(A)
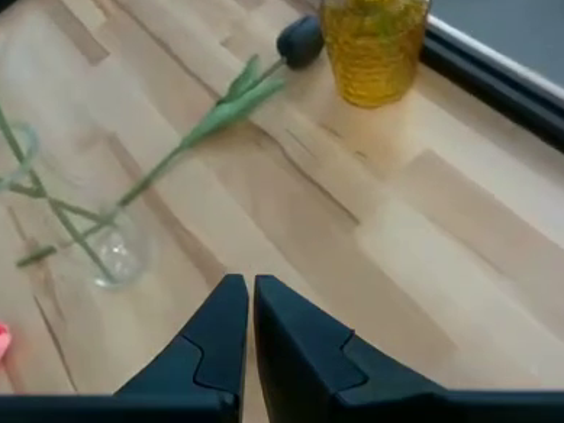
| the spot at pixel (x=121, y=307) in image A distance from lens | 13.3 inches |
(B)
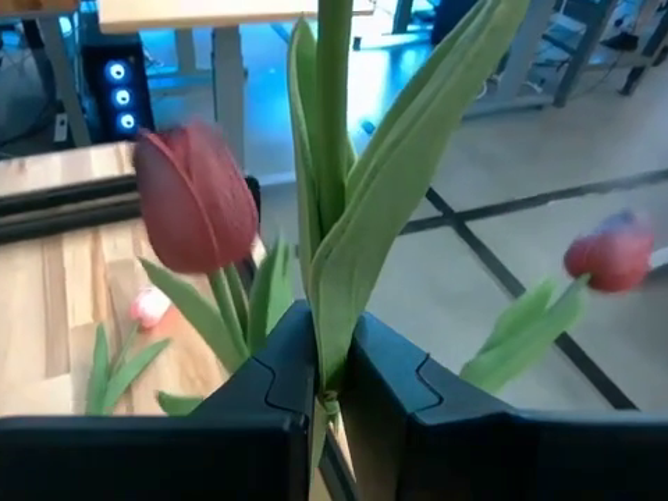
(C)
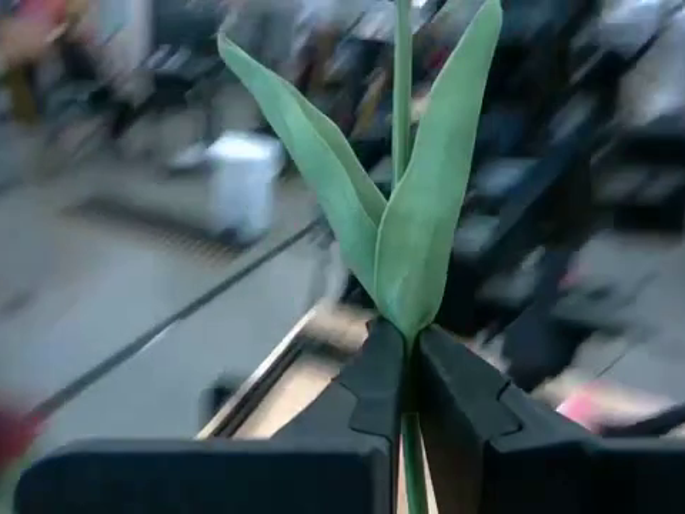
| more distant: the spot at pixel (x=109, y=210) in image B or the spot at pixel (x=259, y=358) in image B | the spot at pixel (x=109, y=210) in image B |
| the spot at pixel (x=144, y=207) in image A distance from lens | 14.8 inches |
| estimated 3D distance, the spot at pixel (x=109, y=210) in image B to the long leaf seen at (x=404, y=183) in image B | 21.3 inches |
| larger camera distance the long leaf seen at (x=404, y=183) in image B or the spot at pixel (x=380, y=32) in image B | the spot at pixel (x=380, y=32) in image B |
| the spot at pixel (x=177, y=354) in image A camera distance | 2.6 inches |
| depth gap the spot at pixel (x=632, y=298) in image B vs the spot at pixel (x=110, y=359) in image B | 53.5 inches |
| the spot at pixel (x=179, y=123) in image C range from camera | 189.2 inches |
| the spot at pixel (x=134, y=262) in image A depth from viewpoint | 13.9 inches |
